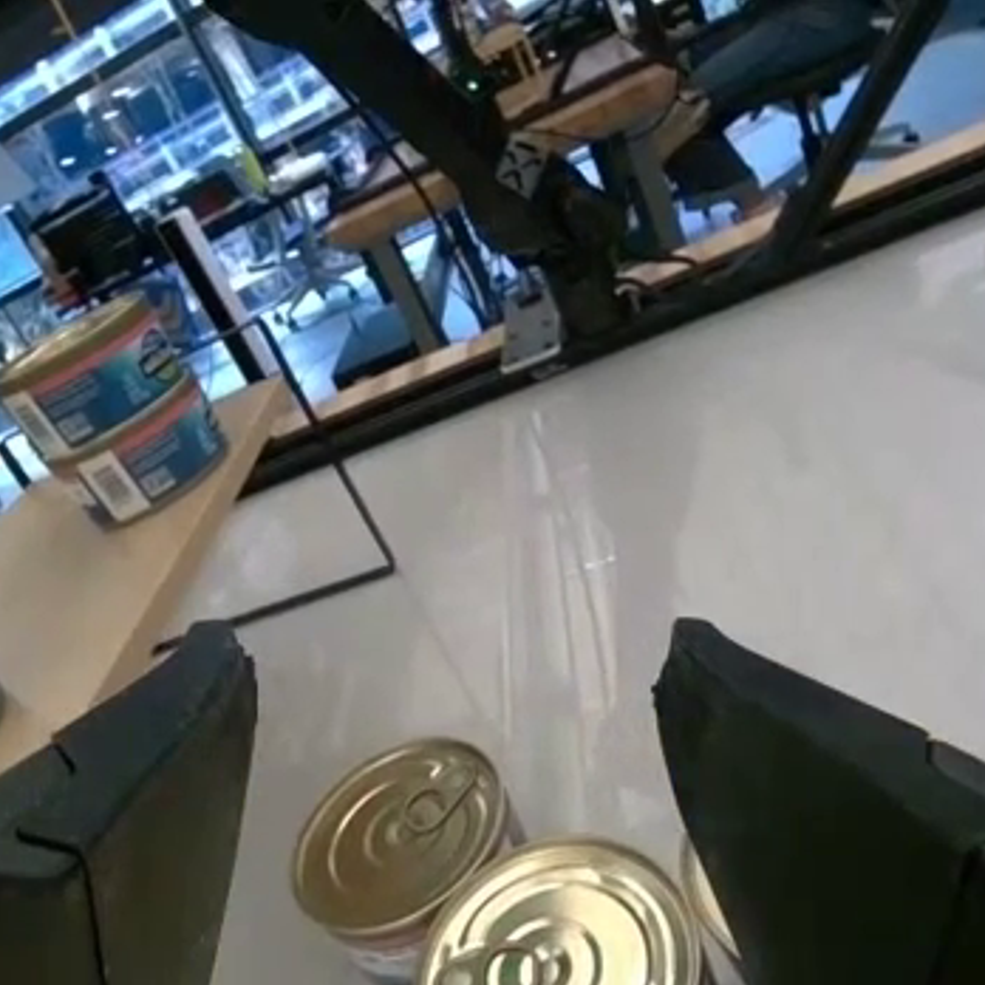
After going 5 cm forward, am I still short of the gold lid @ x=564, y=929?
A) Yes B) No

A)

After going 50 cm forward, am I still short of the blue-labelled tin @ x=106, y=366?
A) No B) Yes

A)

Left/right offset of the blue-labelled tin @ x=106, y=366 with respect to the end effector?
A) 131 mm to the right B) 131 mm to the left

B)

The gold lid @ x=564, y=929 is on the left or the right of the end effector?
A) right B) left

A)

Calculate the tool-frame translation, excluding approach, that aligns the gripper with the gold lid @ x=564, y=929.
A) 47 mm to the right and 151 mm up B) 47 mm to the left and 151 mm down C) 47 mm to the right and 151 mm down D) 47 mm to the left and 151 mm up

C)

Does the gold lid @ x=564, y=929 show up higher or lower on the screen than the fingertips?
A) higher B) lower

B)

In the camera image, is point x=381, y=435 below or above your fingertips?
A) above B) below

A)

